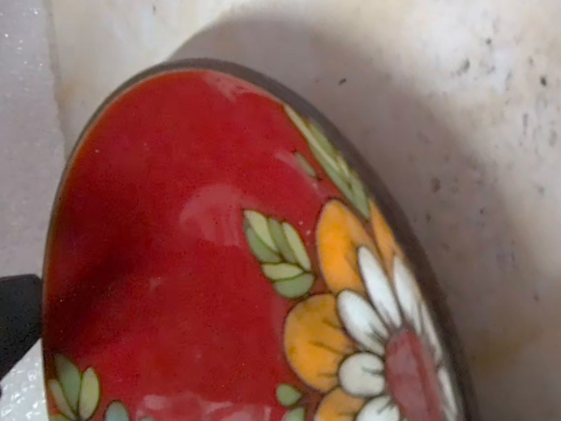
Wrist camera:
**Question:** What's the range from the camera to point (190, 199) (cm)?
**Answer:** 15.5 cm from the camera.

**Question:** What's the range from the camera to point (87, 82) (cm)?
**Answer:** 21.6 cm from the camera.

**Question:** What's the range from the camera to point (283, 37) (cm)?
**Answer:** 14.0 cm from the camera.

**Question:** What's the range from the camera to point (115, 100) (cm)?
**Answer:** 15.3 cm from the camera.

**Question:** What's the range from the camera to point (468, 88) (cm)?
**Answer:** 10.1 cm from the camera.

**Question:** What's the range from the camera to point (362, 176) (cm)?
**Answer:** 10.7 cm from the camera.

